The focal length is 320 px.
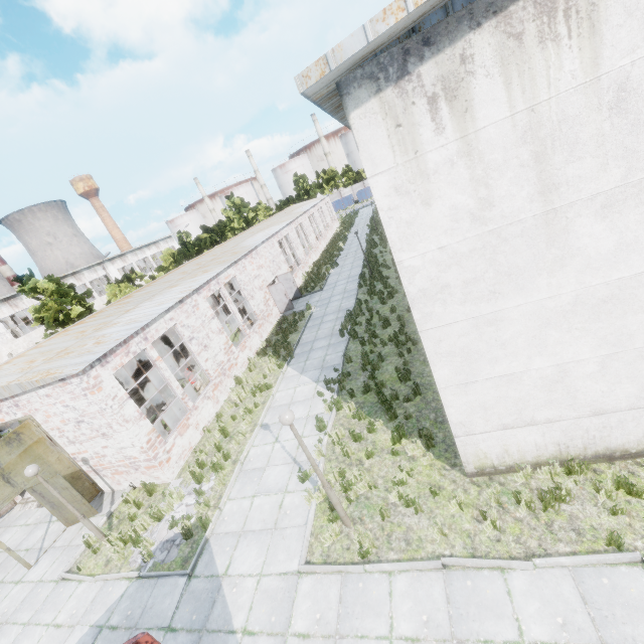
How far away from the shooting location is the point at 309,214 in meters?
37.9

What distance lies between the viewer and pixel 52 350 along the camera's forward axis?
12352 mm

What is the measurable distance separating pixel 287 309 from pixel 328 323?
5.56 meters

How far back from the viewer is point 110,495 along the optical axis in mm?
12219

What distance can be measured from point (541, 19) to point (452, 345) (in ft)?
14.7

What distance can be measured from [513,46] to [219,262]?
1860 cm

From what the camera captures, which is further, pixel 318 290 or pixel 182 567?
pixel 318 290

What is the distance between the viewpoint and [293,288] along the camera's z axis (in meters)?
24.8

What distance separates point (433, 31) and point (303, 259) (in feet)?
91.0

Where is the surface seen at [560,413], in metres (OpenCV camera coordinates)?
(4.51, 1.72, 6.08)

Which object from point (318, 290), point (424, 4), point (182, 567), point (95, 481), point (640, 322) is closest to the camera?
point (424, 4)

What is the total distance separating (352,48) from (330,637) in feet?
29.5

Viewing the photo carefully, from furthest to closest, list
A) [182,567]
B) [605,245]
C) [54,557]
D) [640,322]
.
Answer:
[54,557]
[182,567]
[640,322]
[605,245]

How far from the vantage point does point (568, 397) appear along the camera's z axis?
19.4 ft

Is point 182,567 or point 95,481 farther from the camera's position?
point 95,481

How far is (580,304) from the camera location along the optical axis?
16.8 feet

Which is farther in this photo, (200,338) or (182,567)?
(200,338)

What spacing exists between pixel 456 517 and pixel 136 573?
8.25 m

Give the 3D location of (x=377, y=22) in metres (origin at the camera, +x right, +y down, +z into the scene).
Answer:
(0.62, -3.30, 3.55)

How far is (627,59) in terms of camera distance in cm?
378

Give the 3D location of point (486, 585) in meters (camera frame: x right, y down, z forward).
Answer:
(2.81, 4.50, 5.50)

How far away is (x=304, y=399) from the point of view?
12.6 meters

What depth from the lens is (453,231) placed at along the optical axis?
4.96m
